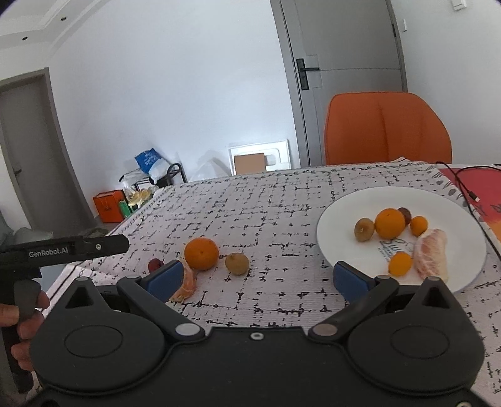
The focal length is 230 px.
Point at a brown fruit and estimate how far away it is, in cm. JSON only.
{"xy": [237, 264], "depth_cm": 26.4}
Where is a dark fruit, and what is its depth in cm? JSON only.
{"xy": [406, 214], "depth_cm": 26.0}
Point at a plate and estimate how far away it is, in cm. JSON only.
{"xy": [344, 207], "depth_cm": 29.7}
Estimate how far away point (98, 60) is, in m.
1.572
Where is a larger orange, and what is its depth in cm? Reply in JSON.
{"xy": [390, 223], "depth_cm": 24.6}
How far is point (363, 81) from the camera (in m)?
1.372
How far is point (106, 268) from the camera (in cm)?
31.8
